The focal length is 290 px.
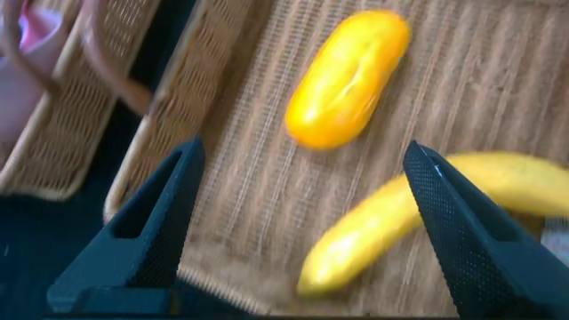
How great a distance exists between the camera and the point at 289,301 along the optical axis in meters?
0.188

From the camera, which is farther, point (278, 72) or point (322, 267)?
point (278, 72)

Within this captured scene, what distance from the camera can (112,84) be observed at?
18.3cm

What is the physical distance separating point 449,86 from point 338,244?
0.532 feet

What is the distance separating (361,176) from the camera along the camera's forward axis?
238 millimetres

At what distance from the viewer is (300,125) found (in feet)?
0.693

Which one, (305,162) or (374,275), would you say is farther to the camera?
(305,162)

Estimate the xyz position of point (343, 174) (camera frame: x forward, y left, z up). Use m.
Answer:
(0.241, -0.051, -0.010)

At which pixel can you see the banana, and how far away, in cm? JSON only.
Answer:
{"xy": [399, 221], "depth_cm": 18.8}

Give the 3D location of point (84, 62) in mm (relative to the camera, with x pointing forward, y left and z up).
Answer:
(250, 173, 88)

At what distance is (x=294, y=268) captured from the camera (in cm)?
23.2

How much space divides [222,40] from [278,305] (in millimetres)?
217

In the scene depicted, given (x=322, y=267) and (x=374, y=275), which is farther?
(x=374, y=275)

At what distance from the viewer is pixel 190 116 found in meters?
0.247

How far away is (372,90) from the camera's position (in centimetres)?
20.8

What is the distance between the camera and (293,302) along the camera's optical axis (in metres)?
0.190

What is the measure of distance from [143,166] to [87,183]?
0.118 metres

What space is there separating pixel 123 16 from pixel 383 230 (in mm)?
296
